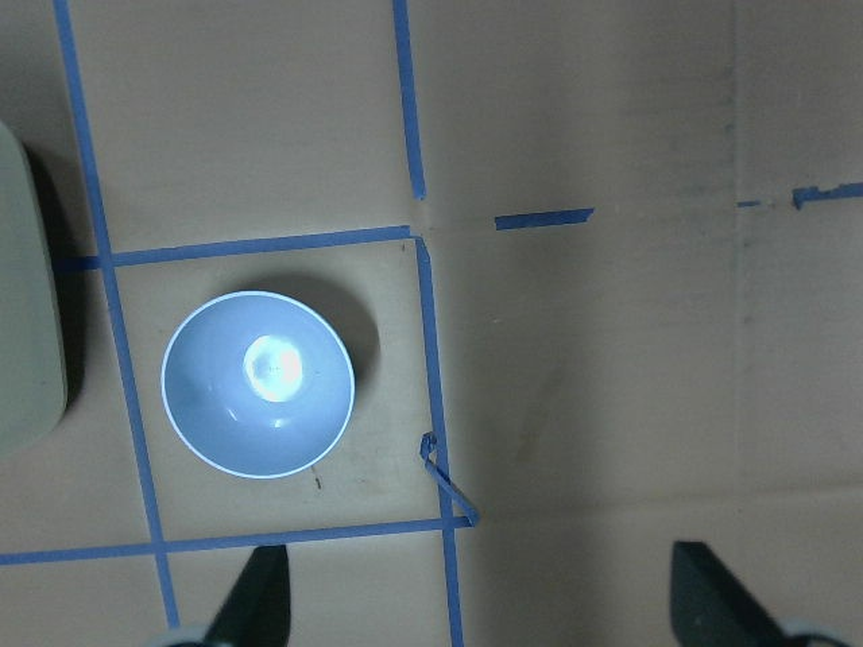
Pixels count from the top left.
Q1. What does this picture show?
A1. It shows a light blue bowl seen from above on a greyish-brown surface marked with blue tape, with dark gripper fingers at the bottom edge.

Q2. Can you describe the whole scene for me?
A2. A shiny, light blue bowl sits inside a square of blue tape on a plain greyish-brown surface. Part of a smooth, pale object with rounded corners pokes in from the left, and two dark gripper fingers show at the bottom. On the right the surface is mostly bare, with some broken bits of blue tape.

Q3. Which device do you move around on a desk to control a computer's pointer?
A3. A mouse

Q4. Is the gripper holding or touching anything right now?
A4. No, the gripper's dark fingers are open and aren't holding or touching anything.

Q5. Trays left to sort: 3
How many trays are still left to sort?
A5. There are 3 trays left to sort.

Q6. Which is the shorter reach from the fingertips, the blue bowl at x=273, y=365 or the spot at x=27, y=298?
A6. Pretty sure it's the blue bowl.

